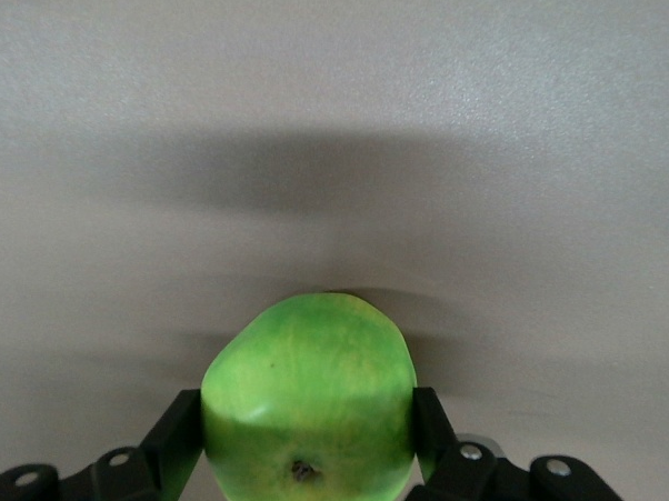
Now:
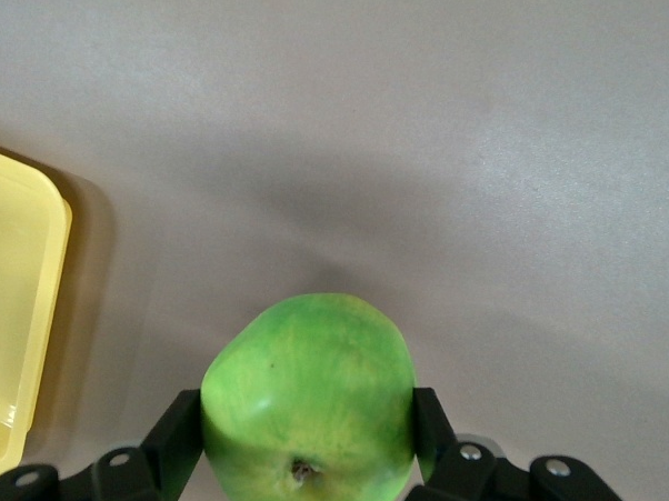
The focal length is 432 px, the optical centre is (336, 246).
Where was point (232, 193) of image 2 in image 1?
out of view
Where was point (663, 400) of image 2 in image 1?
[311, 278]
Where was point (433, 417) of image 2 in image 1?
on the gripper
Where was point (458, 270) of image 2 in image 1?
[19, 171]
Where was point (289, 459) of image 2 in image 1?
moved
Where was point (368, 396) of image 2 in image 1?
moved
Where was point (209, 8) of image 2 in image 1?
out of view
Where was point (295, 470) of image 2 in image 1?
moved
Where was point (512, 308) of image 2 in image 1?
[98, 203]
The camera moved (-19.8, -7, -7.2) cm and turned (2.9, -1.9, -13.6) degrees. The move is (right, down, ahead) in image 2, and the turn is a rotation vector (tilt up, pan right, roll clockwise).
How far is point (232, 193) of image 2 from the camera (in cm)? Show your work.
Same point in image 1: out of view, so can't triangulate
Depth by eye ≈ 29.6 cm
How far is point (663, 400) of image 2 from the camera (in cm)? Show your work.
Same point in image 1: (311, 278)
Lens distortion: small
With the camera's turn undone = (311, 278) rotated by (-2.9, 1.9, 13.6) degrees = (316, 295)
Parallax in x = 316 - 663 = -347 px
Pixels from centre = 316 - 336 = -20 px
Depth = (focal length · move right - pixels from centre · move ahead) / parallax = (432 · (-19.8) - (-20) · (-7.2)) / (-347) = (-8553.6 - 144) / (-347) = -8697.6 / (-347) = 25.1 cm
